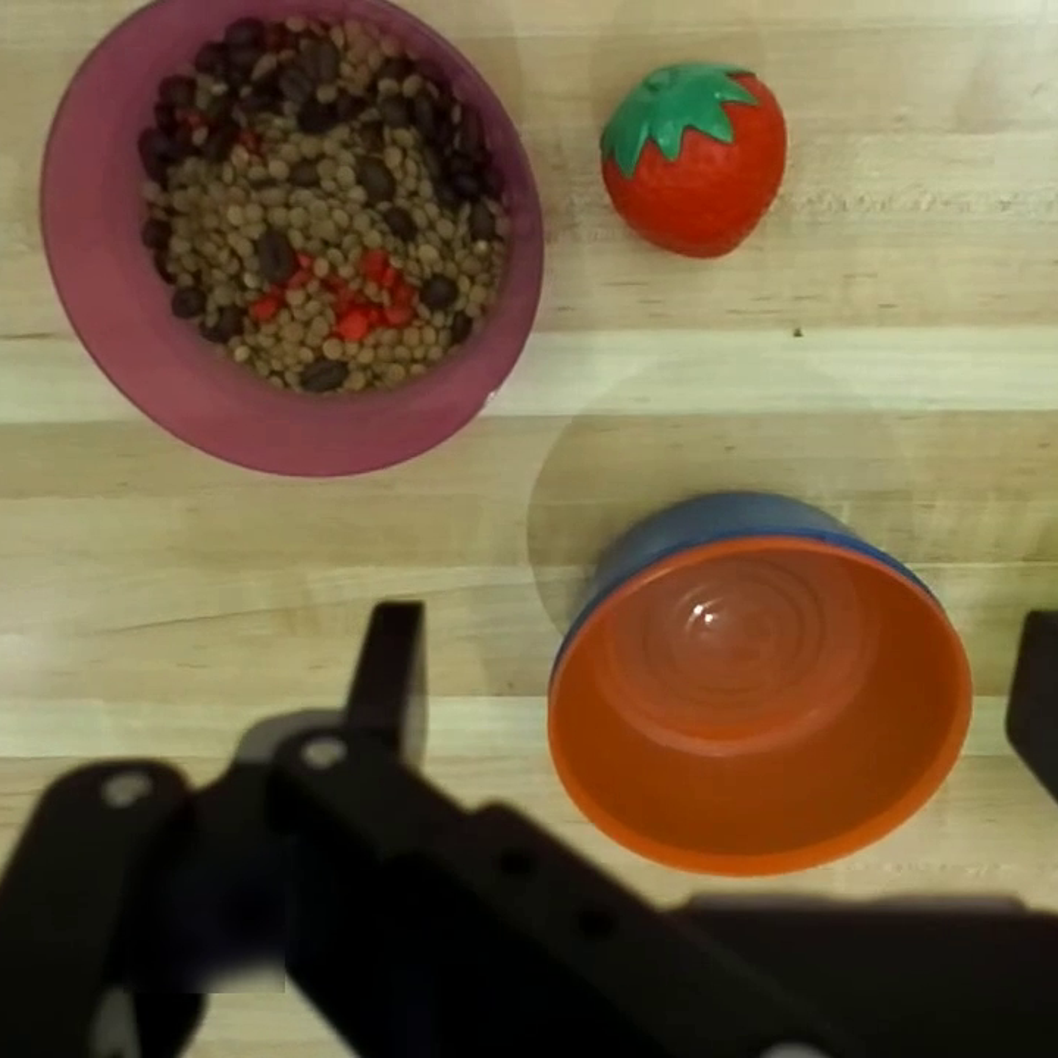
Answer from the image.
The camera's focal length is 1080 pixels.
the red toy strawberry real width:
0.04 m
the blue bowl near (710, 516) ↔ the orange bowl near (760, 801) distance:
0.10 m
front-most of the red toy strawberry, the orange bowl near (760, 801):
The red toy strawberry
